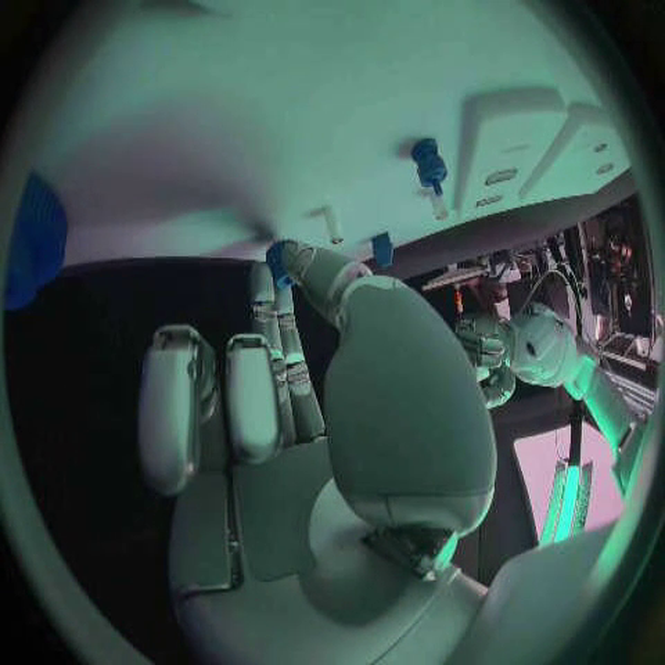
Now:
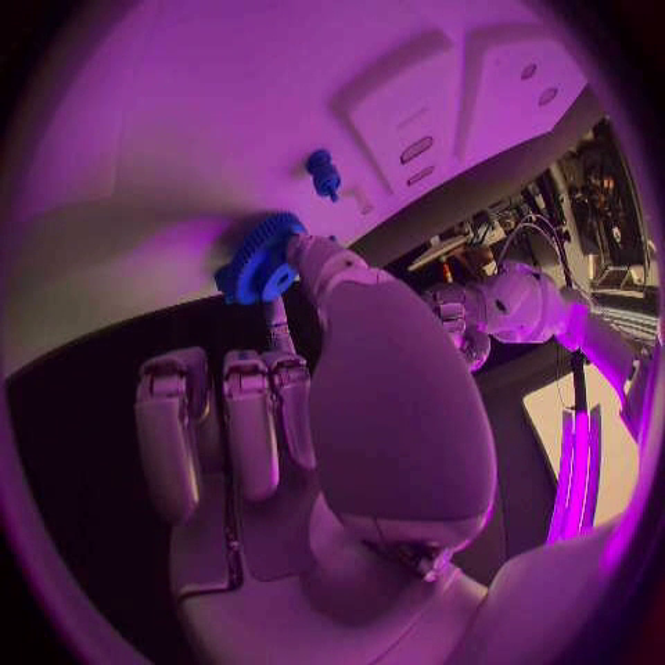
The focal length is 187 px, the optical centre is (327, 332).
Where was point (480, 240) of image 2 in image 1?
[496, 276]
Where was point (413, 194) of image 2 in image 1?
[470, 216]
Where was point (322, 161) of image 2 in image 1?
[434, 152]
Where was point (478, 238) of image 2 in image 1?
[495, 274]
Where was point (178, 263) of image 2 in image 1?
[237, 201]
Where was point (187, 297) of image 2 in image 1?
[226, 252]
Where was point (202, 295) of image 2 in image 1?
[242, 256]
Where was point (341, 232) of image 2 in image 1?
[402, 231]
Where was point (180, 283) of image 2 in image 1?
[227, 230]
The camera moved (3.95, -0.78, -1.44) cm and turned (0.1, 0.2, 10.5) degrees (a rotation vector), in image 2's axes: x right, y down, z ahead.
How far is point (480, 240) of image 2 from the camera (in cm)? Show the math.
Match in image 1: (496, 276)
Lens distortion: too large to triangulate
Depth ≈ 98.6 cm
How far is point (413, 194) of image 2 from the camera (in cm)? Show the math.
Match in image 1: (470, 216)
Lens distortion: too large to triangulate
Depth ≈ 16.1 cm
